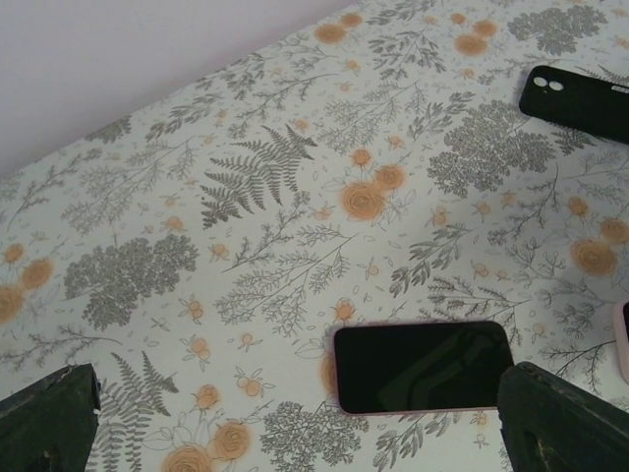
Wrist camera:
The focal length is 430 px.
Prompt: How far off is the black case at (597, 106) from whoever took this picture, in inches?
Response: 19 inches

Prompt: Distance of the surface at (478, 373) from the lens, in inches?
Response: 14 inches

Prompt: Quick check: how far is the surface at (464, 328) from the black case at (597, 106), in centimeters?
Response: 32 centimeters

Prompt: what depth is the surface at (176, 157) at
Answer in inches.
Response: 18 inches

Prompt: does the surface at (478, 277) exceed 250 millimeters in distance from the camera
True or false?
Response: True

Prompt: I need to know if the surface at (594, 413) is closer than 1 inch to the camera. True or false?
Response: False

